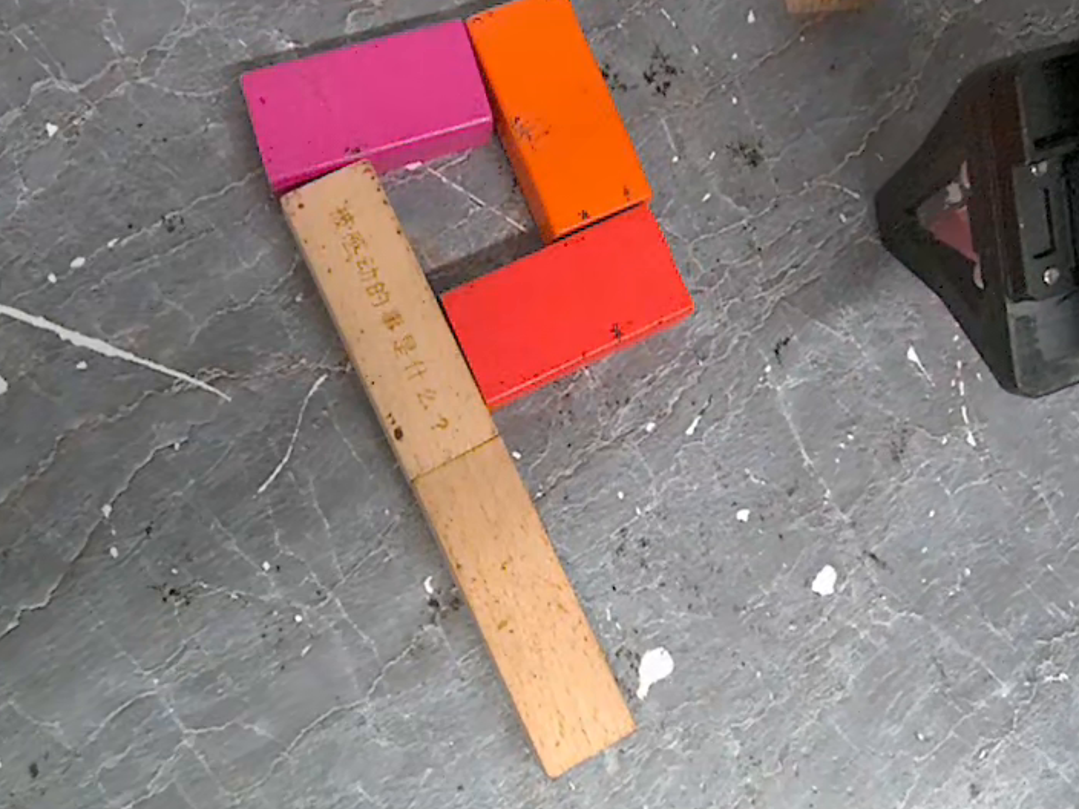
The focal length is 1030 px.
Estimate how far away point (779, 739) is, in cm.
26.8
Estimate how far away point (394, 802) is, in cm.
25.3
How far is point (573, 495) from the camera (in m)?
0.271
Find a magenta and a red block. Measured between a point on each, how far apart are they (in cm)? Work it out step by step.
Magenta: pixel (364, 98), depth ≈ 26.4 cm
Red block: pixel (566, 301), depth ≈ 26.3 cm
Difference in the image plane ≈ 7.1 cm
Depth difference = 26.4 − 26.3 = 0.1 cm
Straight-line distance = √(difference in the image plane² + depth difference²) = √(7.1² + 0.1²) = 7.1 cm
